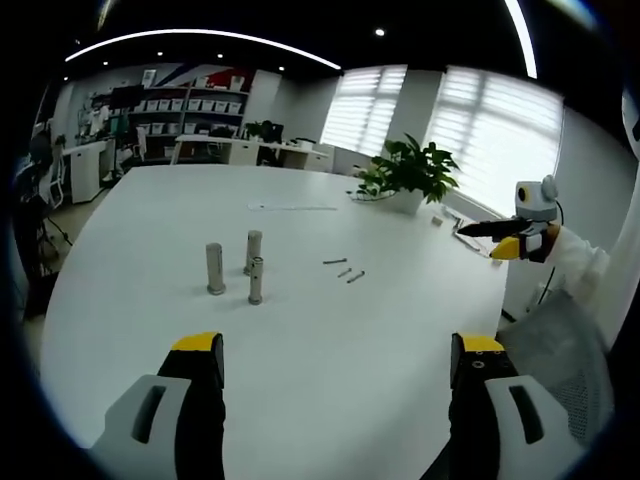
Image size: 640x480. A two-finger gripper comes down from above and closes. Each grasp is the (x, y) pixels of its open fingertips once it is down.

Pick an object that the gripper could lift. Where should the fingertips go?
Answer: [[241, 282], [269, 278]]

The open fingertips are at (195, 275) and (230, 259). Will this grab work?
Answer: Yes

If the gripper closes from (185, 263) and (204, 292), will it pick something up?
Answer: No

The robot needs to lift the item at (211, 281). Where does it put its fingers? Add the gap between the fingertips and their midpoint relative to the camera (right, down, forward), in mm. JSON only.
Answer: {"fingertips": [[199, 265], [230, 270]], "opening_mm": 42, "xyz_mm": [-144, 29, 228]}

